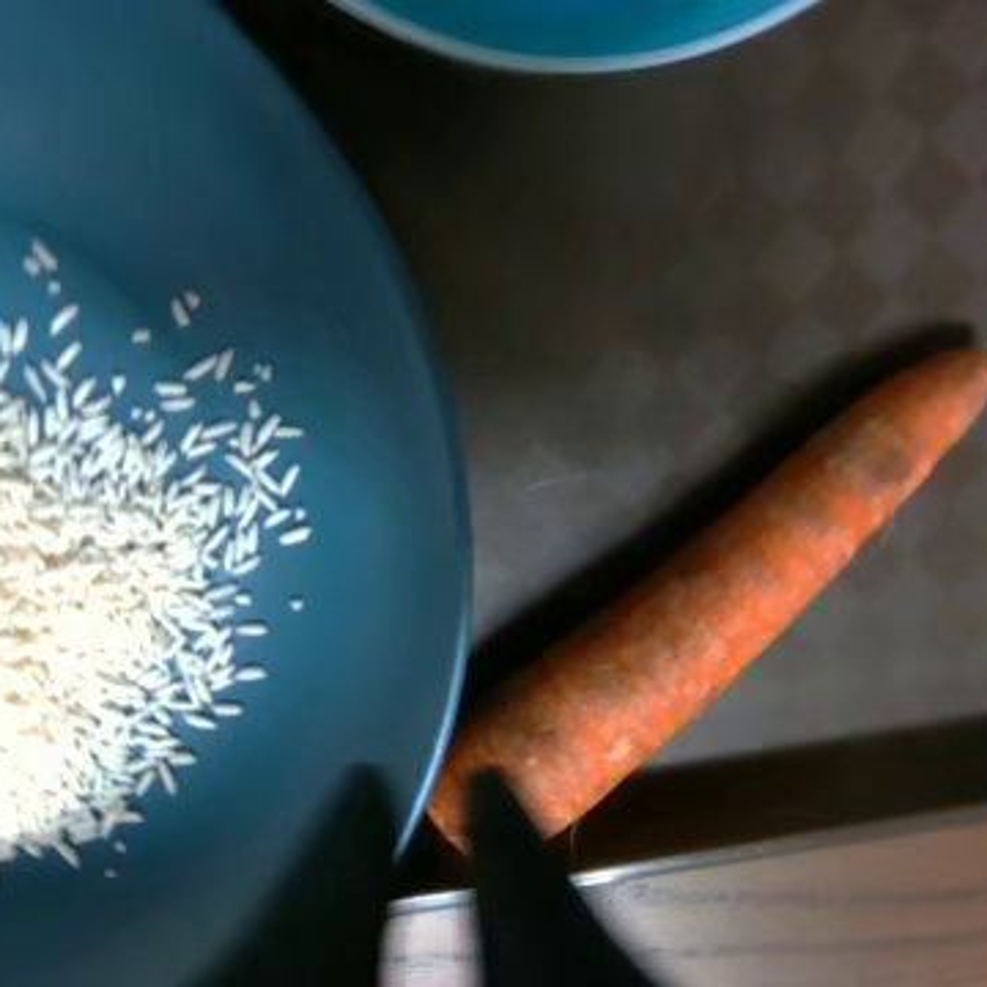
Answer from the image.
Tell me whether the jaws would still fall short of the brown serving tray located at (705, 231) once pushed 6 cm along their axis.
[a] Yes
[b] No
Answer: a
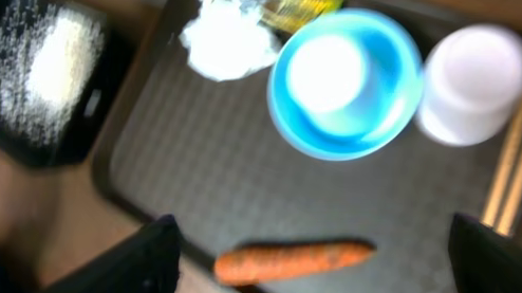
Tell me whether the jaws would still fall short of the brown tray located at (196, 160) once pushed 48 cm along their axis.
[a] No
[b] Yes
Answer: a
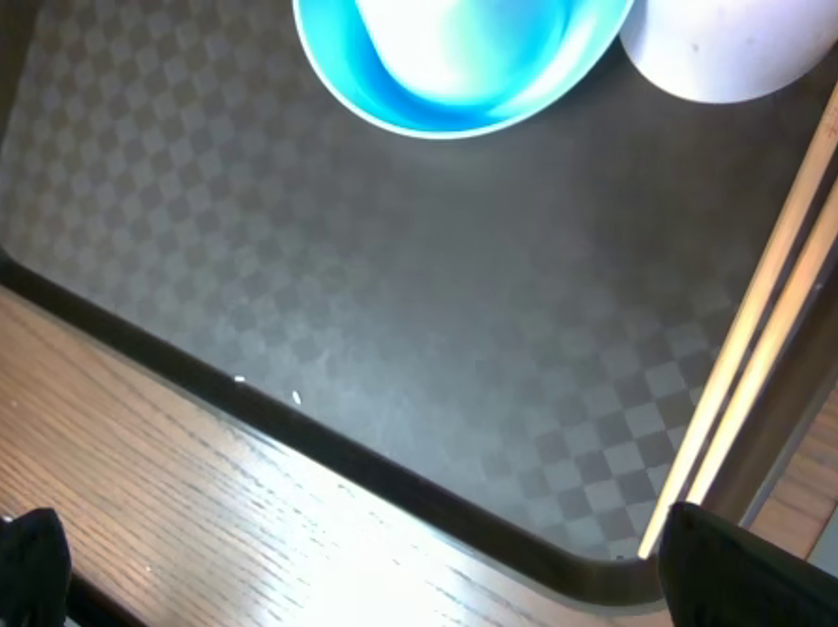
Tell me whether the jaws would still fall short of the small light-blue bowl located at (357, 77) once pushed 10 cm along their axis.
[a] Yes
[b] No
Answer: a
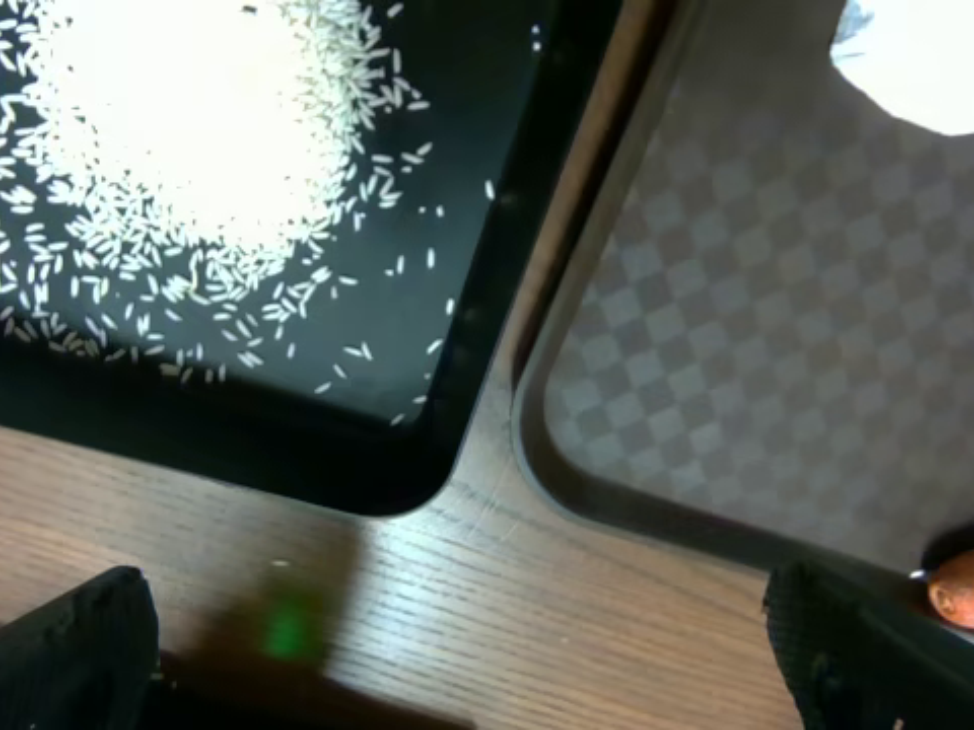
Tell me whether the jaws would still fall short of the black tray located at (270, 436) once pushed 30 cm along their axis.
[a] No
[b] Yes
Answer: a
